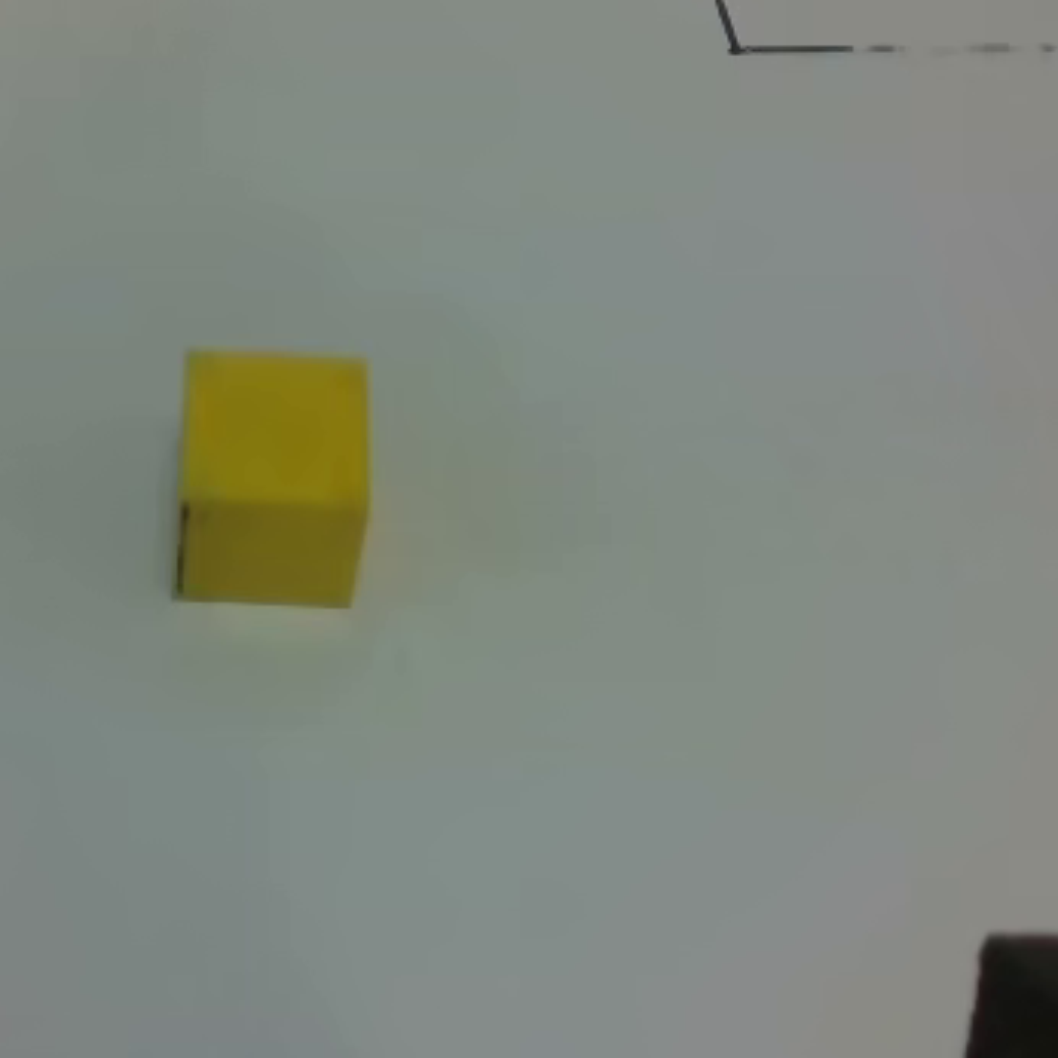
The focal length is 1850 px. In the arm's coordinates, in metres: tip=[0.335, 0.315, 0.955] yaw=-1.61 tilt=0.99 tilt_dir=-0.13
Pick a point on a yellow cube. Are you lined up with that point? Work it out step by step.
Yellow cube: pixel (270, 478)
Going straight down, the gripper lands: below the picture
Offset right in the picture ≈ 0.008 m
Offset up in the picture ≈ 0.173 m
Picture right, in the arm's axes = (cos(yaw), sin(yaw)) = (cos(-1.61), sin(-1.61)) = (-0.039, -0.999)
Picture up, in the arm's axes = (-sin(yaw), cos(yaw)) = (0.999, -0.039)
Move = offset right * picture right + offset up * picture up = 0.008 * (-0.039, -0.999) + 0.173 * (0.999, -0.039) = (0.173, -0.015) m
Goal = tip + move = (0.335, 0.315) + (0.173, -0.015) = (0.508, 0.300) m
Length of the move = sqrt(0.173^2 + (-0.015)^2) = 0.174 m
Lined up (within 0.02 m)? 0.174 >= 0.02, so no
